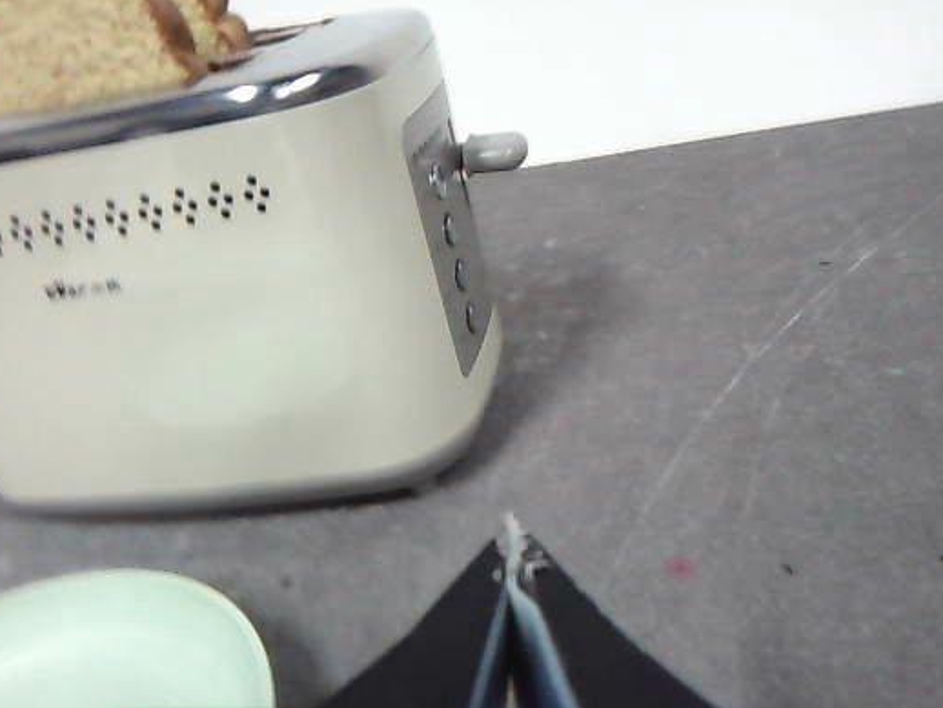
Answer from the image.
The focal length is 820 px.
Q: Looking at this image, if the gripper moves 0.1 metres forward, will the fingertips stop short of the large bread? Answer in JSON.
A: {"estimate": true}
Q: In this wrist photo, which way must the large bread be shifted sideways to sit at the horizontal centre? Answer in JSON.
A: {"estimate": "right"}
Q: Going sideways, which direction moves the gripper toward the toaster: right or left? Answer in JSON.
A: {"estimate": "left"}
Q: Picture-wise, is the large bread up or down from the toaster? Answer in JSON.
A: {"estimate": "up"}
